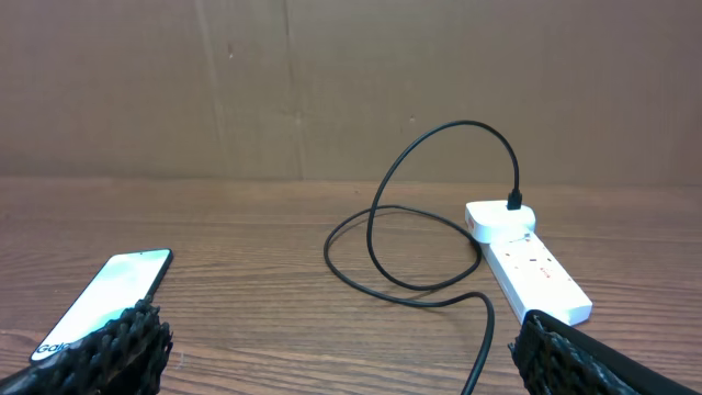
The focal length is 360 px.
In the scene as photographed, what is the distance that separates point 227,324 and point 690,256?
1.691 feet

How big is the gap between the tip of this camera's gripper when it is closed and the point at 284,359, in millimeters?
238

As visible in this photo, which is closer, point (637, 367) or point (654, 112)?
point (637, 367)

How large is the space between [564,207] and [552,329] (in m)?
0.513

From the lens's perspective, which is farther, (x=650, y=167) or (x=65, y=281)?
(x=650, y=167)

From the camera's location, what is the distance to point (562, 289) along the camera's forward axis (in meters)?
0.330

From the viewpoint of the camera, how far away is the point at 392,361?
11.64 inches

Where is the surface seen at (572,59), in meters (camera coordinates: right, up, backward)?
(0.325, 0.197, -0.511)

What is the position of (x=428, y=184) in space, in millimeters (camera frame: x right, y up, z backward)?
(138, 19, -609)

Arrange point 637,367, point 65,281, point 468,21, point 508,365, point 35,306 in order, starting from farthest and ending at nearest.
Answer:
point 468,21, point 65,281, point 35,306, point 508,365, point 637,367

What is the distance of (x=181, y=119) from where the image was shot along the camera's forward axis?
64.2 cm

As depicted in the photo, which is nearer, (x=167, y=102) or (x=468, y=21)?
(x=468, y=21)

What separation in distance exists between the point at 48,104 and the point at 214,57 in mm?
365

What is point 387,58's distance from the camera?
54.6cm

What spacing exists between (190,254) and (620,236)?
1.789ft

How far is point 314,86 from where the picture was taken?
580 mm

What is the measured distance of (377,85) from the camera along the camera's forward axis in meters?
0.565

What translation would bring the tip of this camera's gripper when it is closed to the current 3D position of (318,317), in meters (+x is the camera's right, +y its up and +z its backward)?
(-0.028, -0.083, -0.249)

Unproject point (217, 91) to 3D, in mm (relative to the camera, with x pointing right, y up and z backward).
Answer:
(-223, 179, -608)

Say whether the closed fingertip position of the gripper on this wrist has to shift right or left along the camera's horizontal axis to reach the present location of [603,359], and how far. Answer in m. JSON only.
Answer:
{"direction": "right", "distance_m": 0.049}

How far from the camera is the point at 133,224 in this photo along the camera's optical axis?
0.528 m

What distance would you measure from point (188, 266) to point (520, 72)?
1.750ft

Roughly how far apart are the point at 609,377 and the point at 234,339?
315 millimetres

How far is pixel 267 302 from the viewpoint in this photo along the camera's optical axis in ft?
1.202

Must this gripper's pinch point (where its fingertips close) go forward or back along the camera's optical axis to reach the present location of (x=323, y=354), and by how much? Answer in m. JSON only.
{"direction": "forward", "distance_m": 0.209}

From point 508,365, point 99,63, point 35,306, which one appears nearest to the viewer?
point 508,365

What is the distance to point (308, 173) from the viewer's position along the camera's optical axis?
651mm
